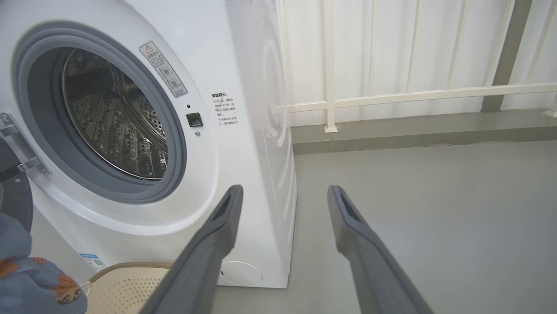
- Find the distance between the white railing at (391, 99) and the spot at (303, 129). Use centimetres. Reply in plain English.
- Straight-line distance, the white railing at (391, 99) to the spot at (303, 129): 46.6 cm.
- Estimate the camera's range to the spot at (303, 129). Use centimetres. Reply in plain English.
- As far as I can tell, the spot at (303, 129) is 122.9 cm from the camera.
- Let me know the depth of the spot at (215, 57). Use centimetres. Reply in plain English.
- The camera is separated from the spot at (215, 57) by 27.3 cm.
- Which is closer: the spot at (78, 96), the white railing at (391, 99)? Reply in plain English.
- In this photo, of the spot at (78, 96) and the white railing at (391, 99), the one closer to the camera is the spot at (78, 96).
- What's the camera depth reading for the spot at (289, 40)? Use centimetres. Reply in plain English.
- In camera coordinates, the spot at (289, 40) has a depth of 98.5 cm.
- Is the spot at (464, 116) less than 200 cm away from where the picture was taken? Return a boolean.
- true
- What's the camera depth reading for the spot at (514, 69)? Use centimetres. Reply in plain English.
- From where the picture was taken, the spot at (514, 69) is about 94.7 cm away.
